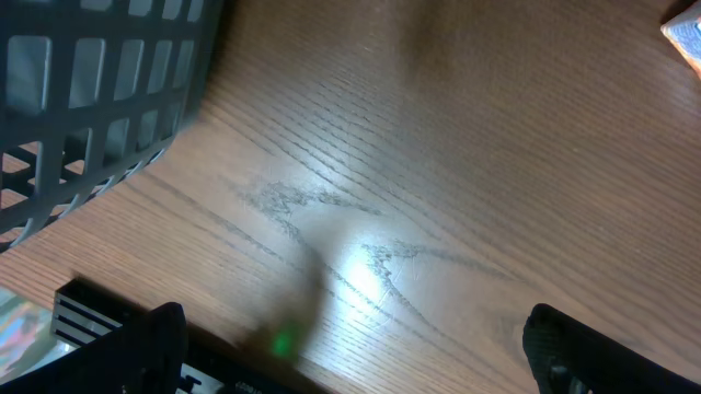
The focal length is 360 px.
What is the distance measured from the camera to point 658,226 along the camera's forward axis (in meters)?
0.231

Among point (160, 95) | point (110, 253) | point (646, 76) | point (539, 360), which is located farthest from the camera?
point (110, 253)

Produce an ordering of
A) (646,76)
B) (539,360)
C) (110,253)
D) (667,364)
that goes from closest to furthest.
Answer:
(539,360) < (646,76) < (667,364) < (110,253)

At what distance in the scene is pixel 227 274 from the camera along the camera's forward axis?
304 mm

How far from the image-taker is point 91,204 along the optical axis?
301 millimetres

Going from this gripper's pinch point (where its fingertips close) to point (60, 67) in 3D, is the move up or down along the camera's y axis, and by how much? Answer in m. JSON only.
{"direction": "up", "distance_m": 0.076}

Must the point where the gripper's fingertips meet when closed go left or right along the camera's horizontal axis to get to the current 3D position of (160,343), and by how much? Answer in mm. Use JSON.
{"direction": "left", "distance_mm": 46}

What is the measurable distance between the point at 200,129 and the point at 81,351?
0.717 ft

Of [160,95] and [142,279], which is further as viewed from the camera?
[142,279]

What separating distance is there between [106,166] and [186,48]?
74 millimetres

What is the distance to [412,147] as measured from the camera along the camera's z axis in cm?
24.1

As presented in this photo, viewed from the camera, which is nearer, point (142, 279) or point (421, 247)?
point (421, 247)

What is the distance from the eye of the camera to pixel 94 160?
6.02 inches

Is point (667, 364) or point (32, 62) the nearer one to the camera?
point (32, 62)

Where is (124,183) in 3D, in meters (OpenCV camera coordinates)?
(-0.187, -0.012, 0.288)

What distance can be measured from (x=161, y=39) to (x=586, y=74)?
0.231 metres

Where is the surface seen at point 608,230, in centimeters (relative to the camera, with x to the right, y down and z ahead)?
(17.2, 2.2, 23.8)

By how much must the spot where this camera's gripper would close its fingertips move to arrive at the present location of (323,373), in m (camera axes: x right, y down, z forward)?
(-0.026, 0.129, 0.231)

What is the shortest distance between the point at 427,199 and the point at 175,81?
17.3 cm

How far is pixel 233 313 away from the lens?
1.046ft

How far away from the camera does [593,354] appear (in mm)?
69

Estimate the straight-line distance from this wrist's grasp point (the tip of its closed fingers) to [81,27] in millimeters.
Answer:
128

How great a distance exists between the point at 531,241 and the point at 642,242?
2.75 inches

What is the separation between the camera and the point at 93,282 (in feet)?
1.096

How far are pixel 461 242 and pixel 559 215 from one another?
67 millimetres

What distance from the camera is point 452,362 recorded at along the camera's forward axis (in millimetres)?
298

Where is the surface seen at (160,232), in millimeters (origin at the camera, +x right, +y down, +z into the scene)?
(-164, 30, 300)
